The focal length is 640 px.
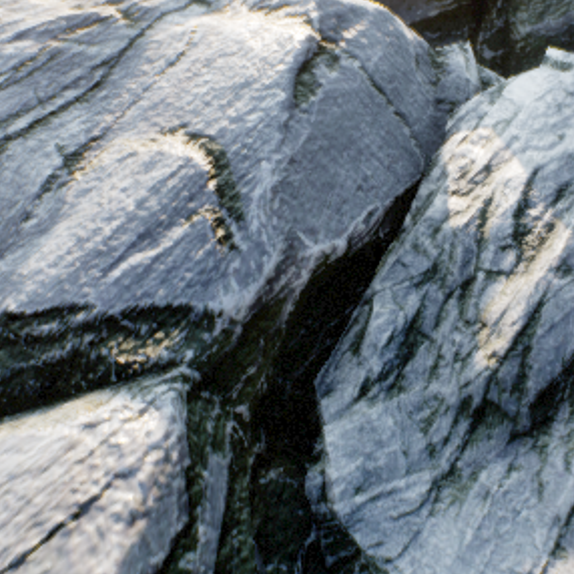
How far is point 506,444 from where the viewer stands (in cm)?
497

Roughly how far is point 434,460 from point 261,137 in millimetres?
3344

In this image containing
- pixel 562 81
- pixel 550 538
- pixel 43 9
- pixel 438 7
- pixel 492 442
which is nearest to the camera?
pixel 550 538

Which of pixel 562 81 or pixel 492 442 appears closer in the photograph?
pixel 492 442

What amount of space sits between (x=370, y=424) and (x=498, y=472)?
4.31 feet

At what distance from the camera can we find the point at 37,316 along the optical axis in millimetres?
6015

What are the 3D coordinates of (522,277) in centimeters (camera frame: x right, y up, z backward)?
(207, 8, -535)

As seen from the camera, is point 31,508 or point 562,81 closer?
point 31,508

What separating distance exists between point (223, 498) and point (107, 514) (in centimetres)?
97

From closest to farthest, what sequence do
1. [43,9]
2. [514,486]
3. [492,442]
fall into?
[514,486]
[492,442]
[43,9]

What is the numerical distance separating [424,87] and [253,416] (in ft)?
14.5

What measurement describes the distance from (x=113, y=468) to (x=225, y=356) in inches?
50.4

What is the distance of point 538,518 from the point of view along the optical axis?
4.47 m

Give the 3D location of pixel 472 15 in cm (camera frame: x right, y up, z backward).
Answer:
(344, 508, -1109)

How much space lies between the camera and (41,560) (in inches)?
165

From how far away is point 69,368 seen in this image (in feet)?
19.2

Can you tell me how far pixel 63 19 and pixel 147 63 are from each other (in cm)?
186

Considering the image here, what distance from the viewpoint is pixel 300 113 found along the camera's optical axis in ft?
21.0

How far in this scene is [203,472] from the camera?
4847mm

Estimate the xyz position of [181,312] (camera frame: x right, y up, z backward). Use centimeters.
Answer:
(-78, -17, -540)

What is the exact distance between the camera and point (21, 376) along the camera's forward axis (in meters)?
6.07

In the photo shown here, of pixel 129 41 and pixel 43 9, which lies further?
pixel 43 9

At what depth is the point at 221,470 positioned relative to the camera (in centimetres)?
512
